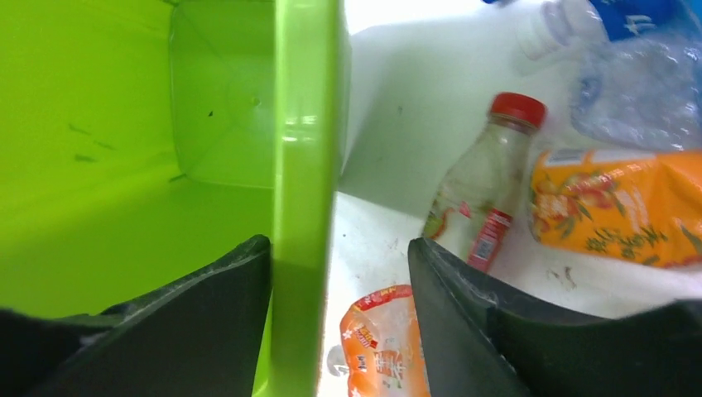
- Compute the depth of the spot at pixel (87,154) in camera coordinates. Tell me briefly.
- From the lens, the spot at pixel (87,154) is about 11.8 in away.
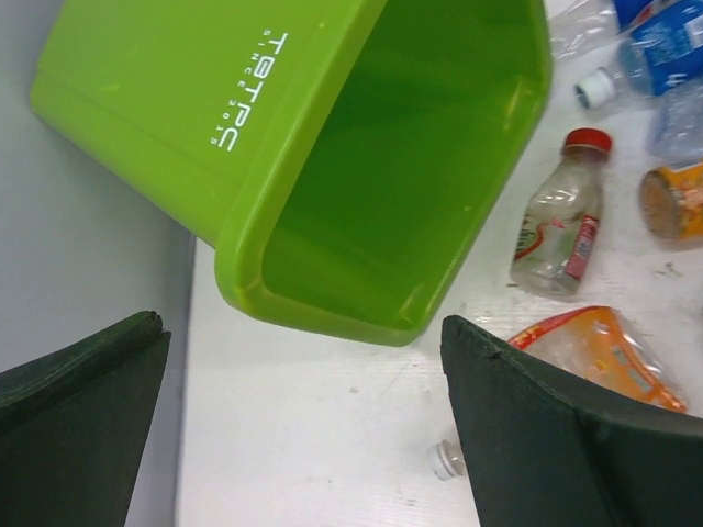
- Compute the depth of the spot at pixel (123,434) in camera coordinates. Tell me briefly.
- From the lens, the spot at pixel (123,434) is about 4.4 in away.
